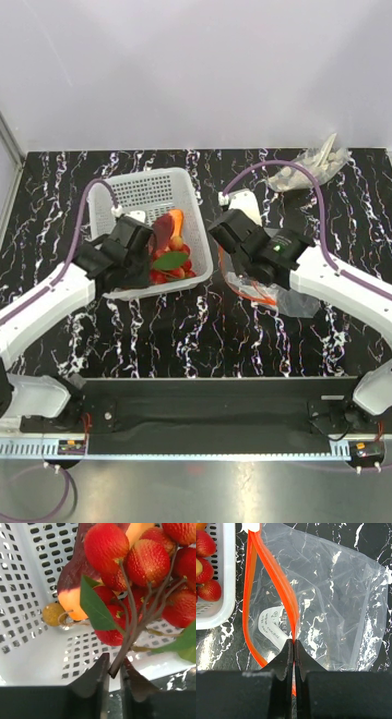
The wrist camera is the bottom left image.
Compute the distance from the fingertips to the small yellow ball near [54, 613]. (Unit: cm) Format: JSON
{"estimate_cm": 10.6}
